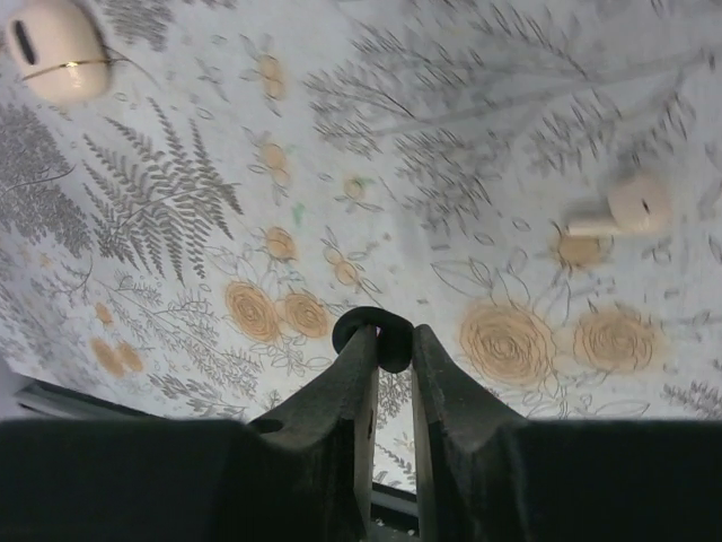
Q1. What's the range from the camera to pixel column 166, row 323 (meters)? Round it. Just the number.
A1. 0.34

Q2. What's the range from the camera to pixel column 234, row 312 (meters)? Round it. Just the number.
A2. 0.29

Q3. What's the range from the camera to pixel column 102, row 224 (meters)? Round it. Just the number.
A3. 0.33

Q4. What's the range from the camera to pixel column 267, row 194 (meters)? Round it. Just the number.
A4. 0.23

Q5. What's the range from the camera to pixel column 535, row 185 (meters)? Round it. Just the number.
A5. 0.16

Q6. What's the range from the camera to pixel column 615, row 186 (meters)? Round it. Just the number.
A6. 0.14

